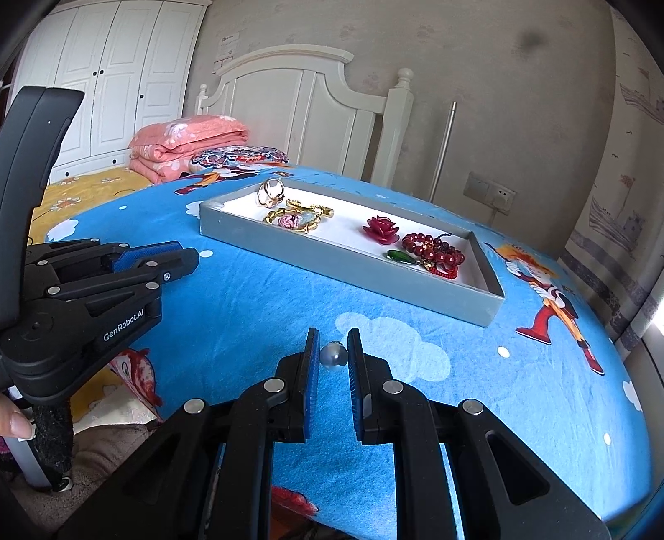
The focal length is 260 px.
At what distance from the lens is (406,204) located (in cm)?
49.5

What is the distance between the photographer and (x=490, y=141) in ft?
2.191

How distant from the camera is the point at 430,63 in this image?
665mm

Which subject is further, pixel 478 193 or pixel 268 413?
pixel 478 193

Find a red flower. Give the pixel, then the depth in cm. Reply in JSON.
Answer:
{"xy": [380, 230], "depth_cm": 28.5}

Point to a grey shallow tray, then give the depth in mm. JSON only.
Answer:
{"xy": [332, 265], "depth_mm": 210}

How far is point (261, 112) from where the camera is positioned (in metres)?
1.121

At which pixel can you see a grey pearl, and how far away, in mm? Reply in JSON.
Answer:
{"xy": [334, 356], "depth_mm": 122}

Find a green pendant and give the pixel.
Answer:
[398, 257]

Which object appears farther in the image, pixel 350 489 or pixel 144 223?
pixel 144 223

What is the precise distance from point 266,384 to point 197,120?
1.359 m

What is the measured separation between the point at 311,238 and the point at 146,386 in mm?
158

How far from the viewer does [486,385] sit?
0.138 meters

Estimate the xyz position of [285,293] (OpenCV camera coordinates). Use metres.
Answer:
(-0.035, 0.017, 0.191)

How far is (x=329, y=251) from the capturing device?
0.668ft

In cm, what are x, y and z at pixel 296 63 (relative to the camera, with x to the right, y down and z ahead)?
(-16.7, -95.6, 90.7)

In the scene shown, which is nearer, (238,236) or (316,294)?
(316,294)

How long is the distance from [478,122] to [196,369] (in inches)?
37.96

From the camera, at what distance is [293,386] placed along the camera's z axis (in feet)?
0.265

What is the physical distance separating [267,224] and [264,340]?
0.104 m

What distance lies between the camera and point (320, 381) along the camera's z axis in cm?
13.0
